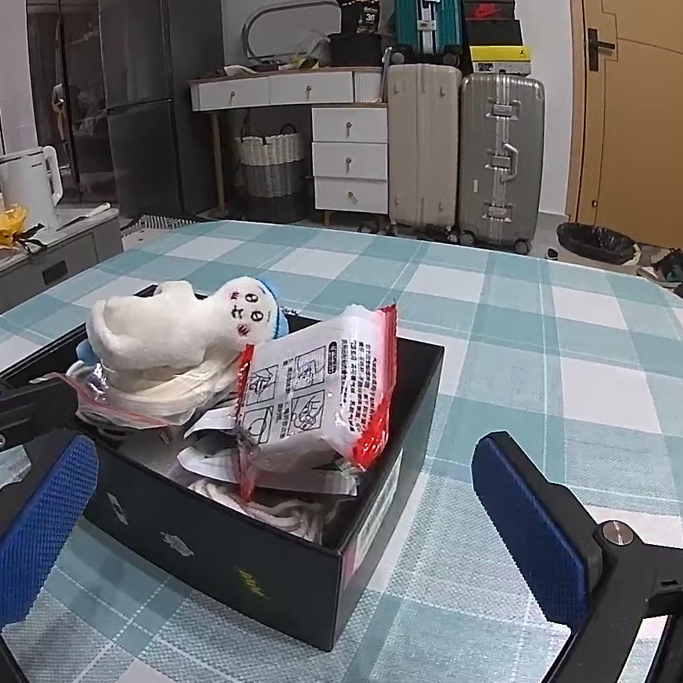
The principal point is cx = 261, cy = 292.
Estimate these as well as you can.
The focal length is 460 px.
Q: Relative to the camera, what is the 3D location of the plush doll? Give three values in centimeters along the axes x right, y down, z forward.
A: (-4.6, 0.8, 18.1)
